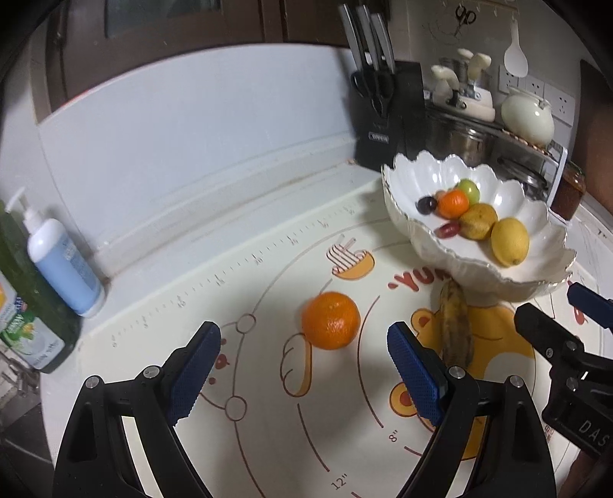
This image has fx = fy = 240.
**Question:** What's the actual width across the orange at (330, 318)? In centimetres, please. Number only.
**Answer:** 4.4

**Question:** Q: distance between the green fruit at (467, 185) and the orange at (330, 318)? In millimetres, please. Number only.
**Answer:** 288

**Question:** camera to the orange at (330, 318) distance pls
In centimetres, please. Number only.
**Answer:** 16.5

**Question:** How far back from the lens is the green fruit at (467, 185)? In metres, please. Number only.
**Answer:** 0.273

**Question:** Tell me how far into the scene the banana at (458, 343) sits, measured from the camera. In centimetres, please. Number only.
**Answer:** 14.8

